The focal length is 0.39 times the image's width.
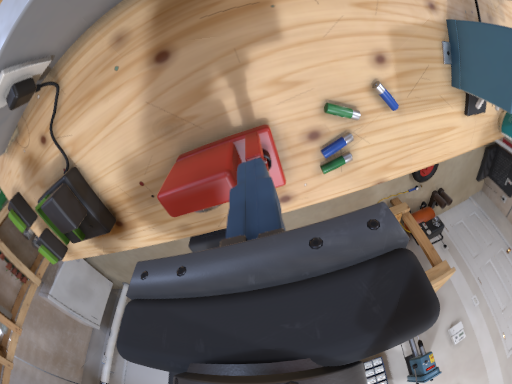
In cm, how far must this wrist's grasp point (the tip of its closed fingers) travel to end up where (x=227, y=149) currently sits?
7.0

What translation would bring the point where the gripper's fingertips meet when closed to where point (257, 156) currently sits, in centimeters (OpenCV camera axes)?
(0.3, -1.6, 2.5)

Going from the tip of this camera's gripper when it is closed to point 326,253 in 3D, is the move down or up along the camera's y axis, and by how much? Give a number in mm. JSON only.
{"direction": "down", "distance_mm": 35}

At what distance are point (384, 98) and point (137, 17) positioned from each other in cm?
32.8

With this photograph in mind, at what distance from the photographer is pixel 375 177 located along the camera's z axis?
29.8 cm

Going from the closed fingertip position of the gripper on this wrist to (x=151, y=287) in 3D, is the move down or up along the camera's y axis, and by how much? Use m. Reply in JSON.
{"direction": "down", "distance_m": 0.054}

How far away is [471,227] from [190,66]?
3.08 meters

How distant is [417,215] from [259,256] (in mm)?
2197

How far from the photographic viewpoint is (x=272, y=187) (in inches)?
4.44

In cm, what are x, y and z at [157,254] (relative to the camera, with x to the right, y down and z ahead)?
(-104.5, 66.3, 187.3)

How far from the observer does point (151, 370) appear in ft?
4.65

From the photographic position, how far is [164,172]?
0.28 meters

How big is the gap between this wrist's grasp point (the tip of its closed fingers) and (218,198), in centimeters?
5.3

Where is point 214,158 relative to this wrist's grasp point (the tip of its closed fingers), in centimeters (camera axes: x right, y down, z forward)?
(-4.1, -1.9, 4.9)

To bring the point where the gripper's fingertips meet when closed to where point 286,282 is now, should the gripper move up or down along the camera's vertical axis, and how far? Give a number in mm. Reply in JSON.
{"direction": "down", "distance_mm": 43}

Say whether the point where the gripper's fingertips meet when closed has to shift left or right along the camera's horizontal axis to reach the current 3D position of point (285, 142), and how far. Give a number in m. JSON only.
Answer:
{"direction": "right", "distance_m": 0.041}

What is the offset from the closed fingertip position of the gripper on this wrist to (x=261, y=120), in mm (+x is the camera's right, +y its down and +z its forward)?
(9, -73, 84)

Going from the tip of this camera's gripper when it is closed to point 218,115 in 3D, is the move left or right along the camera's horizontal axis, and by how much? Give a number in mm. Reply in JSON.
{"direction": "left", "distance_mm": 44}

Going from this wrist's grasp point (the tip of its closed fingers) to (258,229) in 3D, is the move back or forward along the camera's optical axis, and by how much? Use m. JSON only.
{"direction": "back", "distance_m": 0.063}

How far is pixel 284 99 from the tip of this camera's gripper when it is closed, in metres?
0.12
